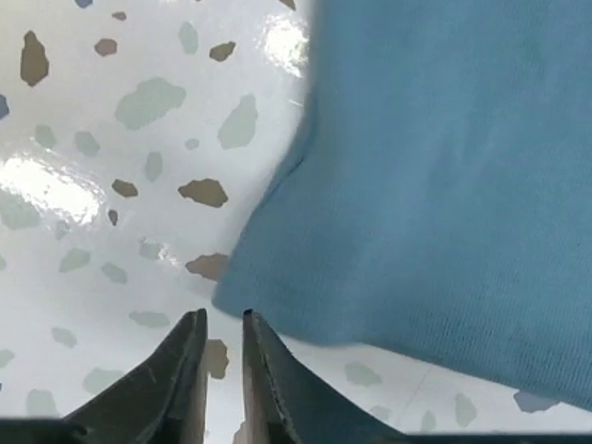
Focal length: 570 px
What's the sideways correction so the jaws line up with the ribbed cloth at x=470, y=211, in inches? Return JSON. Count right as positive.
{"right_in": 3.8}
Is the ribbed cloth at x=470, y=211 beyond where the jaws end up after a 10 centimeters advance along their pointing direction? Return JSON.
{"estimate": false}
